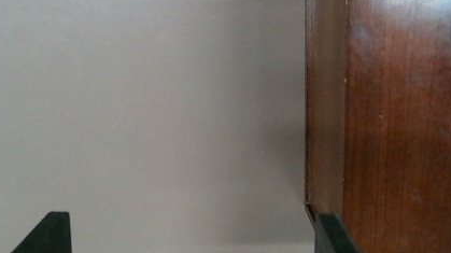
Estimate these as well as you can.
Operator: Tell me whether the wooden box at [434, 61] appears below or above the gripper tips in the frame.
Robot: Above
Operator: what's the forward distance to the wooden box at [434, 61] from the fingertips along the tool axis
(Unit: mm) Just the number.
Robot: 261
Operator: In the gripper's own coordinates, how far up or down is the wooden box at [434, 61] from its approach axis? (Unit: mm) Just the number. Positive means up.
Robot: 56
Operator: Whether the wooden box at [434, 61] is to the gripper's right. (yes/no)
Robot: Yes
